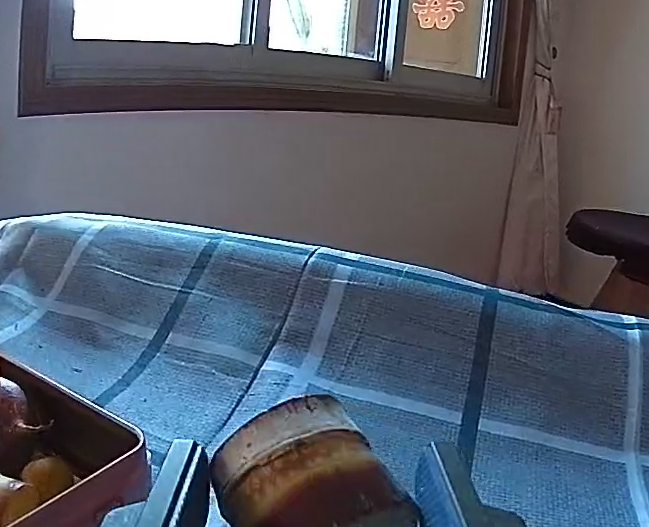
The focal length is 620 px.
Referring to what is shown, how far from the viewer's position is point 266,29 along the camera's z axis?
148.7 centimetres

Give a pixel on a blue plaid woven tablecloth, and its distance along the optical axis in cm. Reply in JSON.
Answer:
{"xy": [502, 410], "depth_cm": 35.0}

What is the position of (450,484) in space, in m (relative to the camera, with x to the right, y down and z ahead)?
(0.022, 0.038, 0.099)

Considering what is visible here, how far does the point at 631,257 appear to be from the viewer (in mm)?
1779

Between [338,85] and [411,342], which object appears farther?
[338,85]

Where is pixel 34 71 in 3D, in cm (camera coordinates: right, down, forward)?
(-56.2, -38.3, 106.6)

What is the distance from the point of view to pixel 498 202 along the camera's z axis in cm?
235.5

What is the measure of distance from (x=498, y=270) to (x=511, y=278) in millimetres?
74

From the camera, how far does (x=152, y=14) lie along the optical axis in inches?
51.69

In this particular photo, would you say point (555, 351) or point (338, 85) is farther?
point (338, 85)

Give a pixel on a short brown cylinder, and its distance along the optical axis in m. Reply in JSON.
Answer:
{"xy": [314, 495], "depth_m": 0.103}

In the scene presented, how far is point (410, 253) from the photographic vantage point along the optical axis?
2.051 metres

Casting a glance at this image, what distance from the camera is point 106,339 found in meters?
0.396

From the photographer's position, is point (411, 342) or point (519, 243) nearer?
point (411, 342)

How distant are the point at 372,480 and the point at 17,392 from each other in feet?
0.706

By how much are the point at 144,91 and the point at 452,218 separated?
126.5 centimetres

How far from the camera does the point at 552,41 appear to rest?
85.80 inches

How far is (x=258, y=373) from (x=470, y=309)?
0.145 meters

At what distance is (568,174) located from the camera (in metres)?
2.433
